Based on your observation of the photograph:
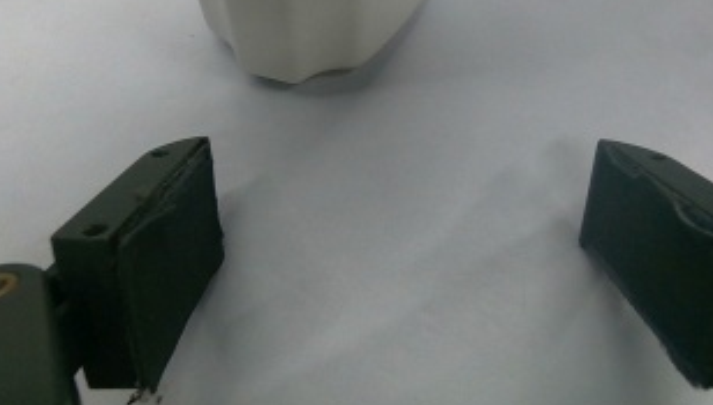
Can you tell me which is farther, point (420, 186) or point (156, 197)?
point (420, 186)

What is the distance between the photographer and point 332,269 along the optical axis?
10.3 centimetres

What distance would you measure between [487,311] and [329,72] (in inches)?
2.61

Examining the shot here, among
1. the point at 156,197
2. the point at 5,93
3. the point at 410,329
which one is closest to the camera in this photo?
the point at 156,197

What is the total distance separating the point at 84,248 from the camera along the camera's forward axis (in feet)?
0.211

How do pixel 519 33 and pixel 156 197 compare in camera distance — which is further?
pixel 519 33

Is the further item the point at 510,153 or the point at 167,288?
the point at 510,153

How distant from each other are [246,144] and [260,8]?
31mm

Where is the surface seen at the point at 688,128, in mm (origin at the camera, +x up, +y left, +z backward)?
(18, -79, -116)

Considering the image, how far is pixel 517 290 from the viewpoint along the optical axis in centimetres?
10.1

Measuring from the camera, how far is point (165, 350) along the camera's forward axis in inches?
3.02

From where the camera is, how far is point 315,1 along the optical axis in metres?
0.097

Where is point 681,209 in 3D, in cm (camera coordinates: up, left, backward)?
(-0.1, -4.7, -7.0)

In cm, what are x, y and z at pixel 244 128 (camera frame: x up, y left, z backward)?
(1.7, 2.6, -11.6)

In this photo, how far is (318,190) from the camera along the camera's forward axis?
0.361 ft

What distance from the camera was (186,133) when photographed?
11.6 cm

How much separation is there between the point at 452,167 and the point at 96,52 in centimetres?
9.2

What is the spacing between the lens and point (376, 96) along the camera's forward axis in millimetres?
119

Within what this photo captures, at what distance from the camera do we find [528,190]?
0.360ft

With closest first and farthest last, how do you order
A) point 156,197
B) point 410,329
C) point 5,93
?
1. point 156,197
2. point 410,329
3. point 5,93

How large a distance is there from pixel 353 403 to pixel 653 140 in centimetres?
9.0

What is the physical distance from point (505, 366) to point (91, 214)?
7.6cm

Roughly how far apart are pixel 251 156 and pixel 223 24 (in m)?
0.030
